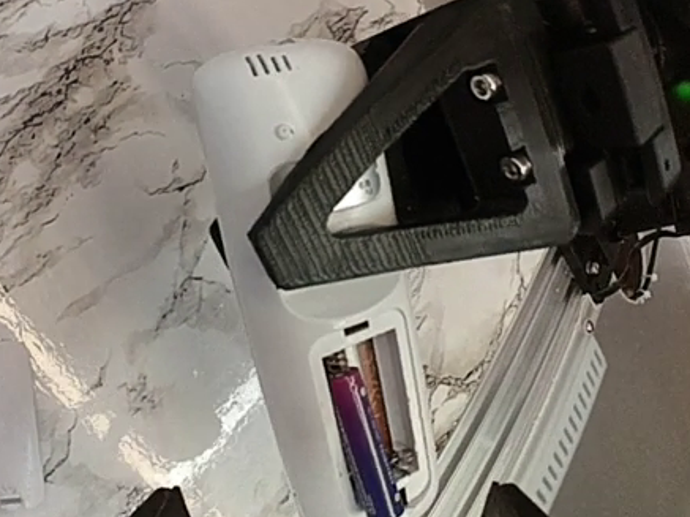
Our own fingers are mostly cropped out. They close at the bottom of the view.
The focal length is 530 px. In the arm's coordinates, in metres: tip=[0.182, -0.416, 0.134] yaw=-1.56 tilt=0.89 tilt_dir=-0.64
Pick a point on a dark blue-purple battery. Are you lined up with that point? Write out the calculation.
Dark blue-purple battery: at (375, 487)
Where the gripper would land if it went straight down: (147, 442)
Offset right in the image ≈ 0.029 m
Offset up in the image ≈ -0.002 m
Image right, in the arm's axes = (cos(yaw), sin(yaw)) = (cos(-1.56), sin(-1.56)) = (0.011, -1.000)
Image up, in the arm's axes = (-sin(yaw), cos(yaw)) = (1.000, 0.011)
Move = offset right × image right + offset up × image up = 0.029 × (0.011, -1.000) + (-0.002) × (1.000, 0.011) = (-0.002, -0.029) m
Goal = tip + move = (0.182, -0.416) + (-0.002, -0.029) = (0.180, -0.445) m
Distance to move = √((-0.002)² + (-0.029)²) = 0.029 m
Lined up (within 0.02 m)? 0.029 ≥ 0.02, so no
